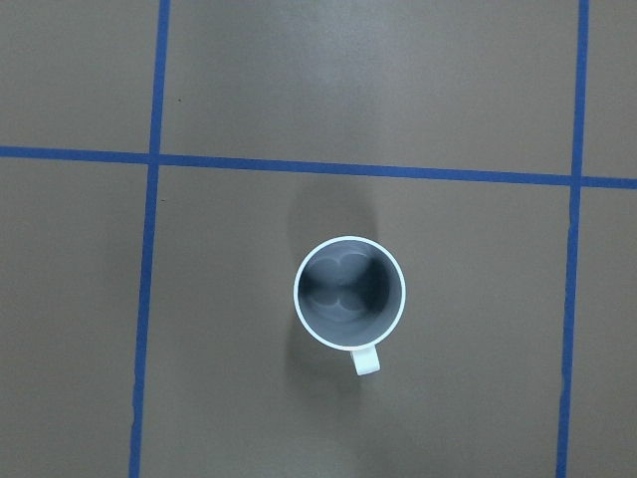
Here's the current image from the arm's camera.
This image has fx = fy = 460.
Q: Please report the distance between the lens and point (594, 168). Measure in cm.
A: 43.3 cm
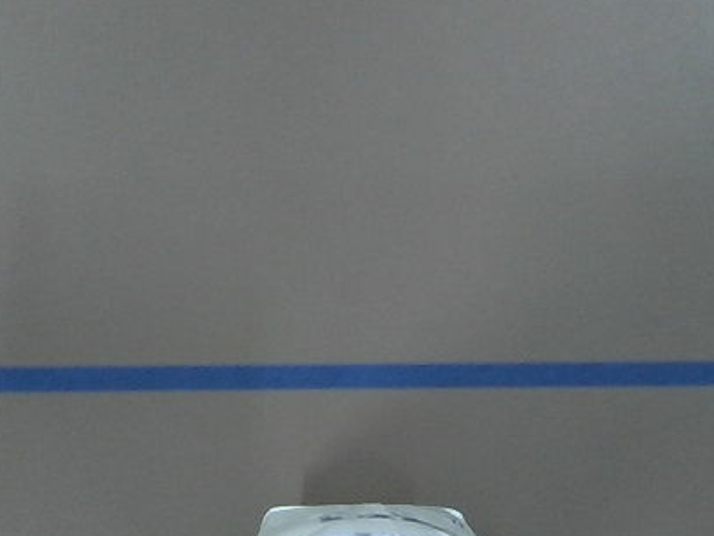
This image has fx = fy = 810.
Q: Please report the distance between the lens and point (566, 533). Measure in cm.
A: 32.1 cm
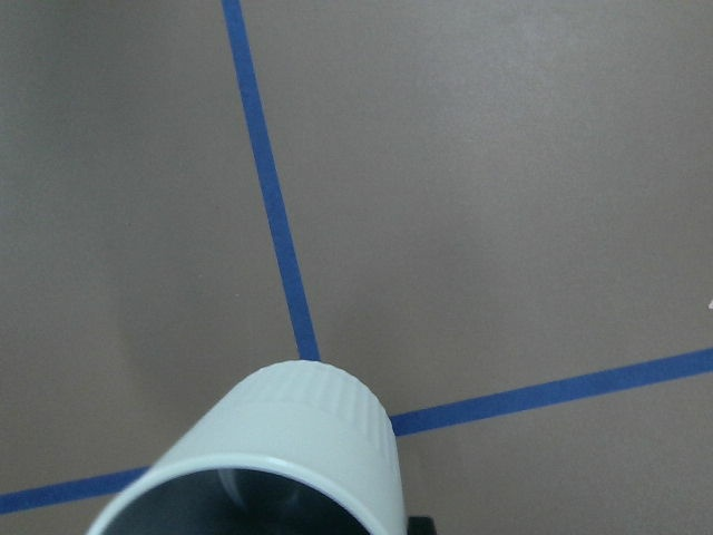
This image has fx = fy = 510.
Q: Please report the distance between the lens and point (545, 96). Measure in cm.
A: 24.9 cm
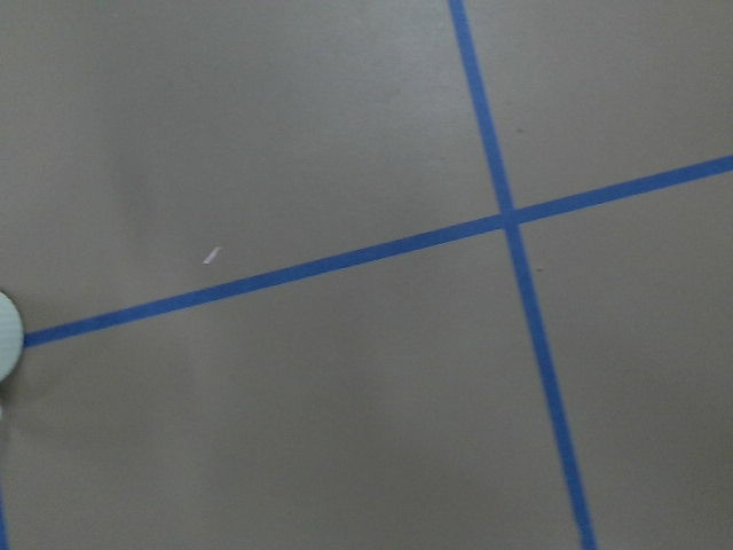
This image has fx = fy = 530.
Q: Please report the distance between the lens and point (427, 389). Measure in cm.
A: 34.9 cm
